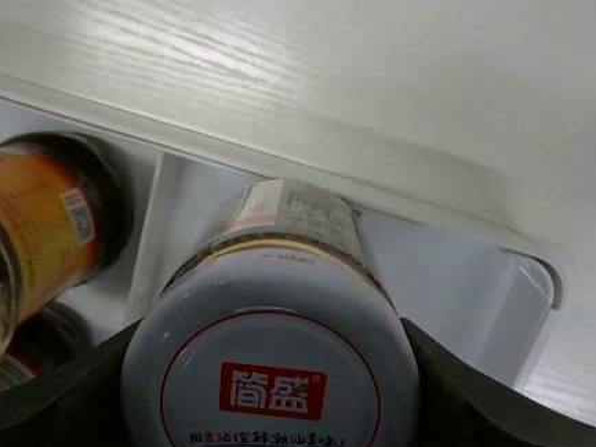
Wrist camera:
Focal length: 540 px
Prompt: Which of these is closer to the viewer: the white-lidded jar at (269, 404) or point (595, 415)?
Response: the white-lidded jar at (269, 404)

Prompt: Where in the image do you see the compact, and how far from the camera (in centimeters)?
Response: I don't see the compact anywhere in the frame.

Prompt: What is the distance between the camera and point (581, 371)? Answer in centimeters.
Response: 25.5 centimeters

